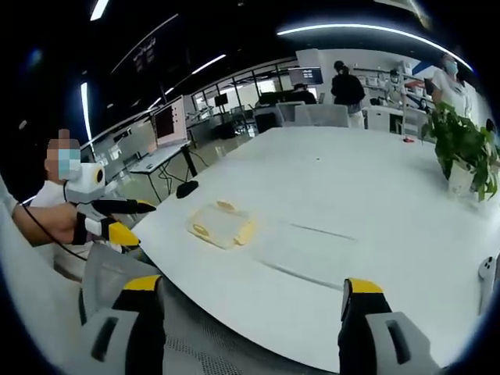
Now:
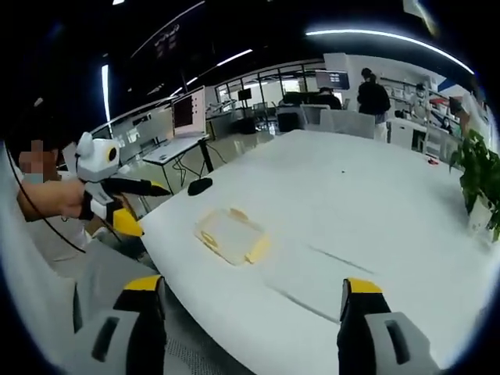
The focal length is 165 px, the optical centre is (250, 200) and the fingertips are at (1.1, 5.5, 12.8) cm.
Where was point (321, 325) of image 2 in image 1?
[313, 290]
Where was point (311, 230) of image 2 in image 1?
[294, 210]
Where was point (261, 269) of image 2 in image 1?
[251, 249]
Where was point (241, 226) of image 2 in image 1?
[229, 216]
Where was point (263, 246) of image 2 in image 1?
[251, 229]
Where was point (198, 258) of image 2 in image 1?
[190, 248]
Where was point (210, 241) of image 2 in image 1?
[201, 231]
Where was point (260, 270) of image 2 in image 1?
[250, 250]
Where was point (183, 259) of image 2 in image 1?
[178, 252]
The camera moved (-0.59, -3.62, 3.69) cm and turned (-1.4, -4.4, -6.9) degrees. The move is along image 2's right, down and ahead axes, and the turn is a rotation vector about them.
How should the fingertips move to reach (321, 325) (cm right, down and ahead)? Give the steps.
In image 1: (313, 290)
Lens distortion: too large to triangulate
Depth by eye ≈ 17.2 cm
Right of the camera ≈ 10.3 cm
Down from the camera ≈ 18.2 cm
Offset = (right, down, depth) - fingertips = (10.3, 18.2, 17.2) - (1.1, 5.5, 12.8) = (9.2, 12.7, 4.4) cm
If I closed now, would that point be between the fingertips? no
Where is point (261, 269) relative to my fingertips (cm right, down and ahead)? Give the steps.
In image 1: (251, 249)
Lens distortion: too large to triangulate
Depth by eye ≈ 28.0 cm
Right of the camera ≈ 1.9 cm
Down from the camera ≈ 12.6 cm
Offset = (right, down, depth) - fingertips = (1.9, 12.6, 28.0) - (1.1, 5.5, 12.8) = (0.8, 7.1, 15.2) cm
If I closed now, would that point be between the fingertips? no
